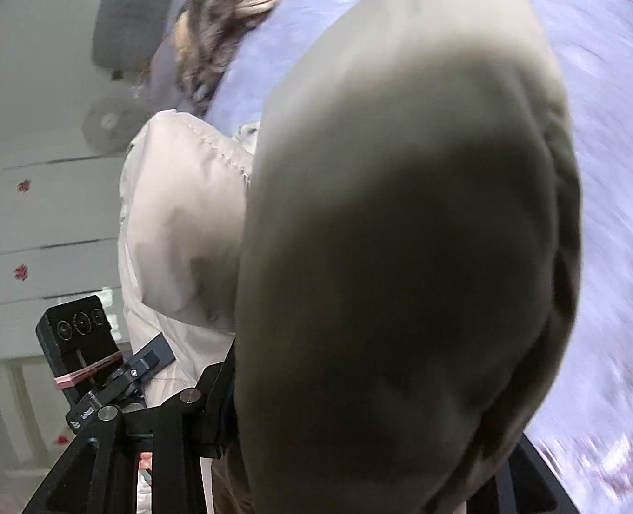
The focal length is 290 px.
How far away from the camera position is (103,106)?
1.468 metres

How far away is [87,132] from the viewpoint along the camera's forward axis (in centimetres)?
152.2

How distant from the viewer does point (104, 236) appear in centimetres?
169.3

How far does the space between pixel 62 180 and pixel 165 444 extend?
99.43 inches

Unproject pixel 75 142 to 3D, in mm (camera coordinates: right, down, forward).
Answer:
(-1875, -941, 1518)

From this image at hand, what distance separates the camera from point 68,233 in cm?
152.7

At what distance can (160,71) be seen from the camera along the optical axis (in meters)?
1.026

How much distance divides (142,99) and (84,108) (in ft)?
1.607

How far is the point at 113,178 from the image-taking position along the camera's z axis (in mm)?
1776

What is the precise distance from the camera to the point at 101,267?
1656mm

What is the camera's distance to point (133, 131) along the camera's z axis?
1.728 metres

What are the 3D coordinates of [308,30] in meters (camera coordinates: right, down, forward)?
(-0.004, -0.231, 0.224)

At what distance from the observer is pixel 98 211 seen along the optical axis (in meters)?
1.688

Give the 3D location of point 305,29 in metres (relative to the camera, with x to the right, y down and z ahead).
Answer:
(-0.006, -0.233, 0.224)
